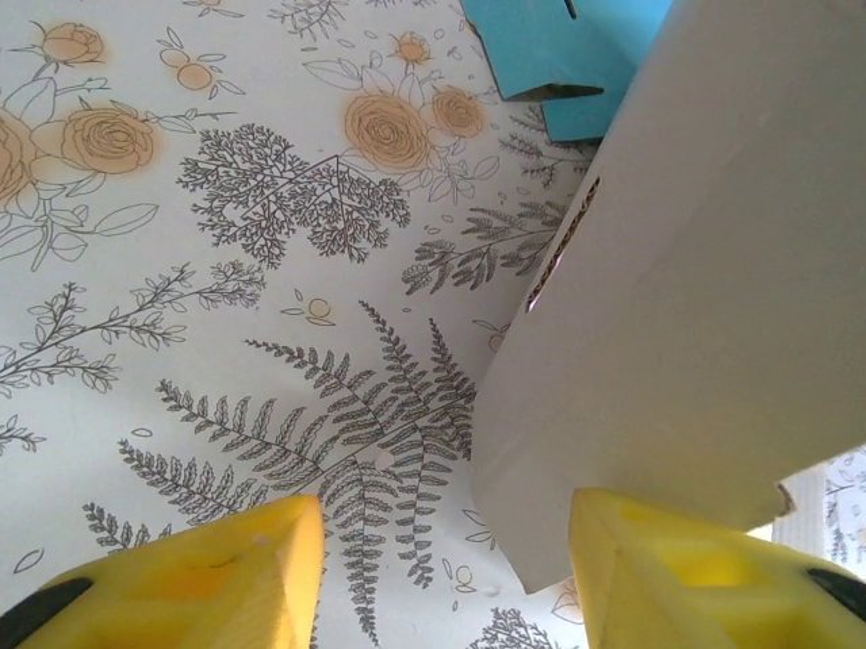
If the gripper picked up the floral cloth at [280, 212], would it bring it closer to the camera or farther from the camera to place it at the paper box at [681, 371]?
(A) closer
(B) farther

(A)

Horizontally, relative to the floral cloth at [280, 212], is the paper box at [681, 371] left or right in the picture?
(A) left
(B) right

(B)

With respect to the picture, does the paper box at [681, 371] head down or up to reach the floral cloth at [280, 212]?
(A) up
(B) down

(A)

